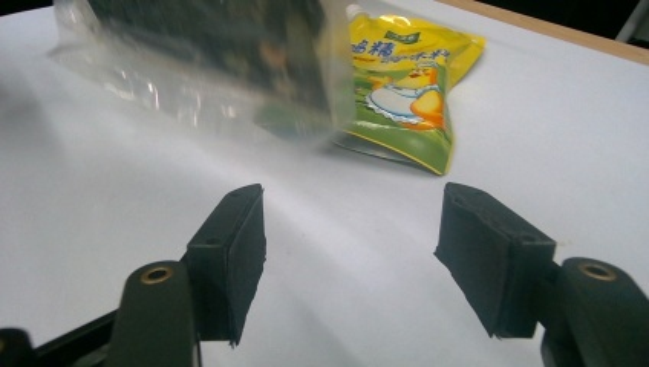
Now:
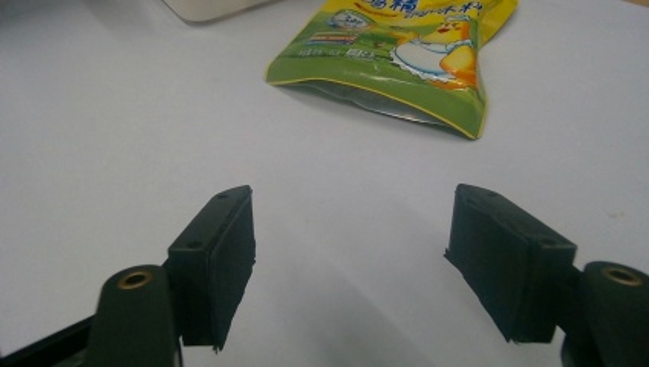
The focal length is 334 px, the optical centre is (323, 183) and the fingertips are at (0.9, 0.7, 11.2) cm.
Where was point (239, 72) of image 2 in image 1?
[231, 114]
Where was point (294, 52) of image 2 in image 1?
[281, 96]
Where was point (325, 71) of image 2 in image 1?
[307, 113]
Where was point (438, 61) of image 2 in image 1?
[408, 105]
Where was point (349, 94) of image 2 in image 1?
[328, 134]
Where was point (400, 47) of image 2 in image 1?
[375, 92]
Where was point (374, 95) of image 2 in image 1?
[350, 135]
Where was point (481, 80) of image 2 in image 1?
[448, 121]
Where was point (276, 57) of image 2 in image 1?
[265, 100]
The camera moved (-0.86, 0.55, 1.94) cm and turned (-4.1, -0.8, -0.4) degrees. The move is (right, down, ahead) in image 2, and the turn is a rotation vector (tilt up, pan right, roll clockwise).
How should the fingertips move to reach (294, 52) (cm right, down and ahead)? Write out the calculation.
Same point in image 1: (281, 96)
Lens distortion: small
Without the rotation = (281, 96) rotated by (4.1, 0.8, 0.4) degrees = (286, 70)
Shift in y = 70 - 52 = 18 px
Pixels from centre = 70 - 183 = -113 px
Depth = (focal length * move down - pixels from centre * move ahead) / shift = (334 * 0.55 - (-113) * 1.94) / 18 = (183.7 - (-219.22)) / 18 = 402.92 / 18 = 22.4 cm
Right of the camera = (x - centre x) * depth / focal length = (294 - 323) * 22.4 / 334 = -1.9 cm
Down from the camera = (y - centre y) * depth / focal length = (52 - 183) * 22.4 / 334 = -8.8 cm
From the fingertips = (right, down, depth) - fingertips = (-1.9, -8.8, 22.4) - (0.9, 0.7, 11.2) = (-2.8, -9.5, 11.2) cm
Would the fingertips close on that exact spot? no
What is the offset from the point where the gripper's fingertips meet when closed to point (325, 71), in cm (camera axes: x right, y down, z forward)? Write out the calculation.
Same point in image 1: (307, 113)
Lens distortion: small
Without the rotation = (307, 113) rotated by (4.1, 0.8, 0.4) degrees = (312, 88)
Shift in y = 88 - 71 = 17 px
Pixels from centre = 88 - 183 = -95 px
Depth = (focal length * move down - pixels from centre * move ahead) / shift = (334 * 0.55 - (-95) * 1.94) / 17 = (183.7 - (-184.3)) / 17 = 368 / 17 = 21.6 cm
Right of the camera = (x - centre x) * depth / focal length = (325 - 323) * 21.6 / 334 = 0.1 cm
Down from the camera = (y - centre y) * depth / focal length = (71 - 183) * 21.6 / 334 = -7.2 cm
From the fingertips = (right, down, depth) - fingertips = (0.1, -7.2, 21.6) - (0.9, 0.7, 11.2) = (-0.8, -7.9, 10.4) cm
Would the fingertips close on that exact spot? no
